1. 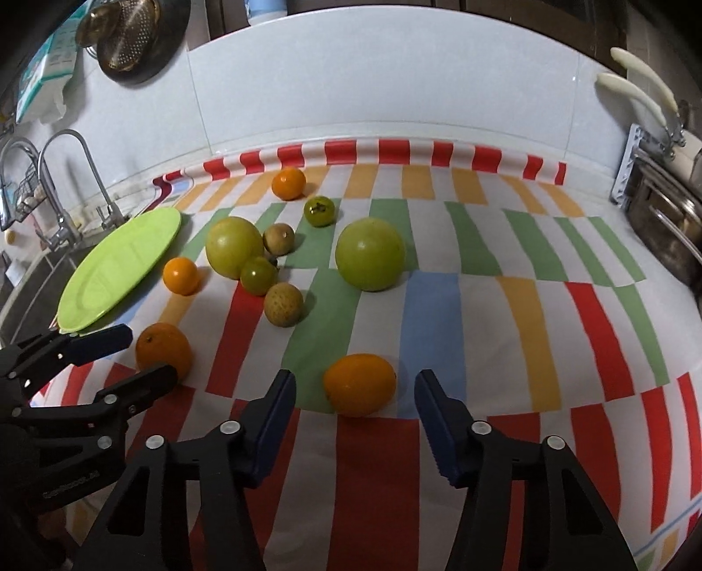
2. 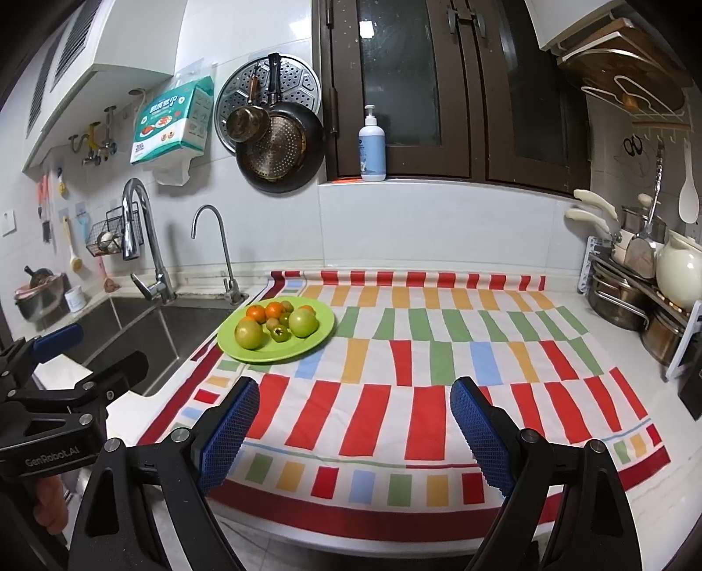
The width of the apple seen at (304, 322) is 49 millimetres.
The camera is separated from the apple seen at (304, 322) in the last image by 445 millimetres.
